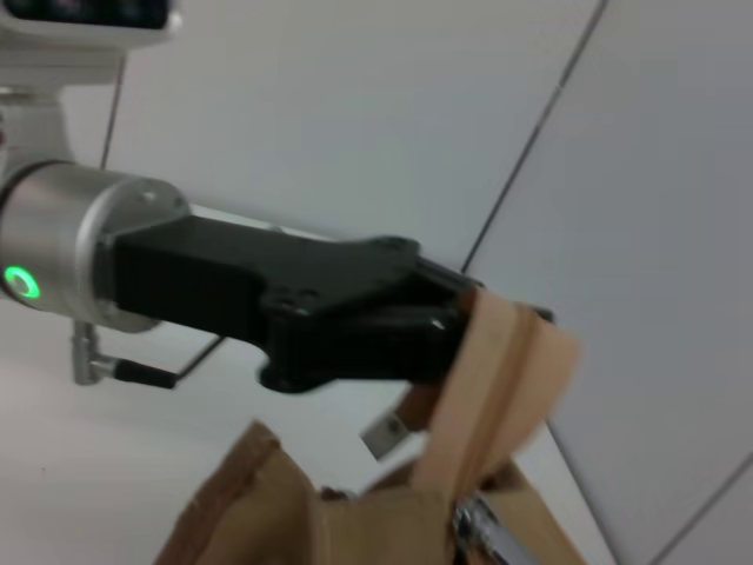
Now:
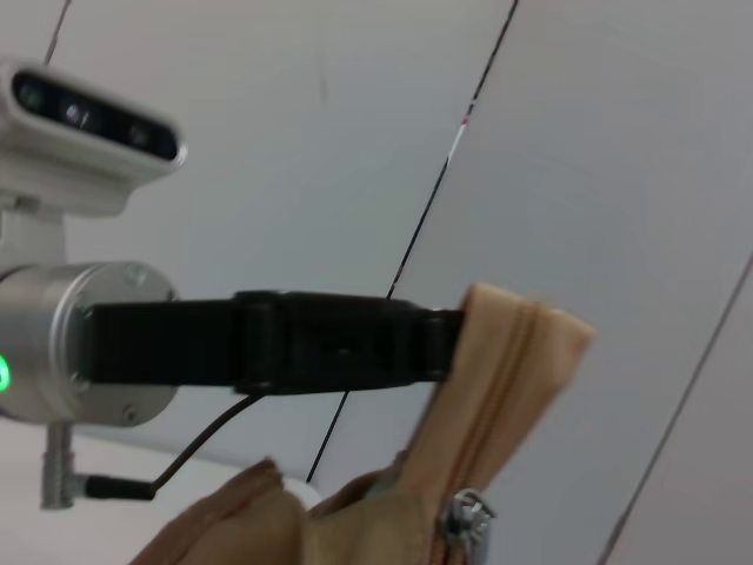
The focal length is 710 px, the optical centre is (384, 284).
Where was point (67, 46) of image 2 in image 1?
out of view
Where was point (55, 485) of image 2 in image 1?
moved
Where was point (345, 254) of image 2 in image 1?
[508, 37]
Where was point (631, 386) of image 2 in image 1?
out of view
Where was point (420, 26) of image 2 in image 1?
out of view
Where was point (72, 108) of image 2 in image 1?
moved
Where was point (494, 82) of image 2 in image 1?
out of view
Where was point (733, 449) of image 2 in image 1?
out of view
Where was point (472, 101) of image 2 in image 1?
out of view
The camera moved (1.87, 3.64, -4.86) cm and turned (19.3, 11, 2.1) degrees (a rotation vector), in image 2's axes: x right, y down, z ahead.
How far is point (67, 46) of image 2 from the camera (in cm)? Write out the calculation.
Same point in image 1: out of view, so can't triangulate
Estimated depth ≈ 63.2 cm
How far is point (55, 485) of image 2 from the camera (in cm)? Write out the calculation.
Same point in image 1: it moved, so can't triangulate
Estimated depth ≈ 21.2 cm
